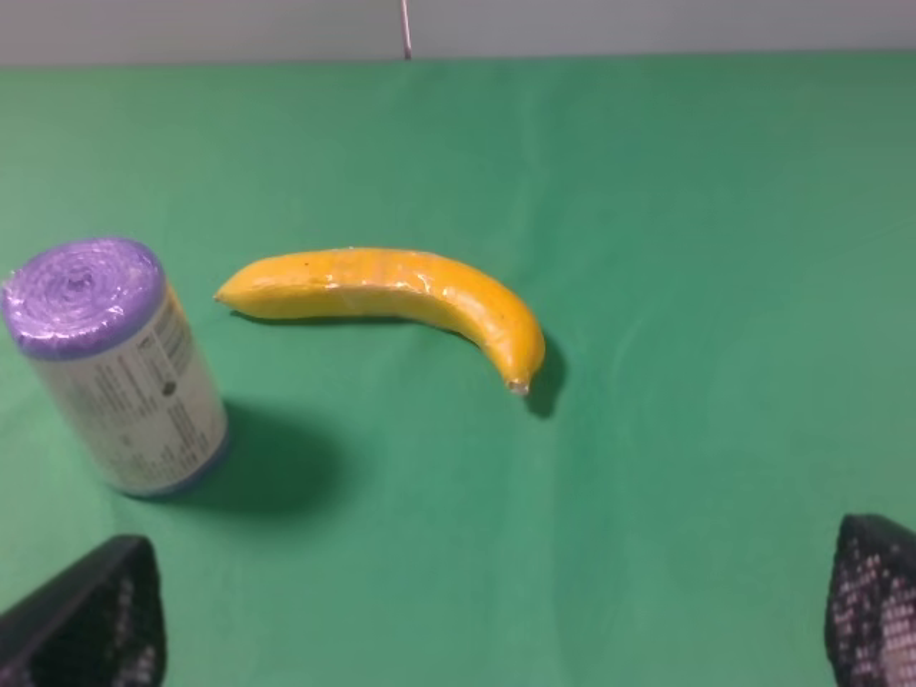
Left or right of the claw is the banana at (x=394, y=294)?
left
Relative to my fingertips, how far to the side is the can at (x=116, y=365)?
left 13.6 cm
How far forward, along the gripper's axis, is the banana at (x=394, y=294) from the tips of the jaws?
33.3 cm
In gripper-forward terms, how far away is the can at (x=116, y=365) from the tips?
21.3 cm
